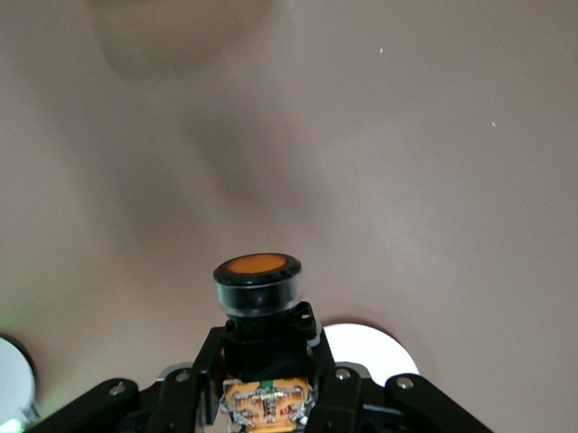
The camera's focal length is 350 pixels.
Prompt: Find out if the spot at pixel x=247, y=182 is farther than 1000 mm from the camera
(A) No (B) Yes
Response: A

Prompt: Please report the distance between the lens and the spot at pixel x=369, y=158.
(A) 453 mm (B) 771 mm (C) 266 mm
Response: A

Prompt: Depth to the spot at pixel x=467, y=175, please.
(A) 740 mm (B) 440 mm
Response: B

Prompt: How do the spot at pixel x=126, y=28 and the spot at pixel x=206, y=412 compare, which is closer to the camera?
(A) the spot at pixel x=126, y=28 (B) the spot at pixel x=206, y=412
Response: B

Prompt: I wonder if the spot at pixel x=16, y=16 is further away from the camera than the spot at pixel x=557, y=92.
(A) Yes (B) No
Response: A

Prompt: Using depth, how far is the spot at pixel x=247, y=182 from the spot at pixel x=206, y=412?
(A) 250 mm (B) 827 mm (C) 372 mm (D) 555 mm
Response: C

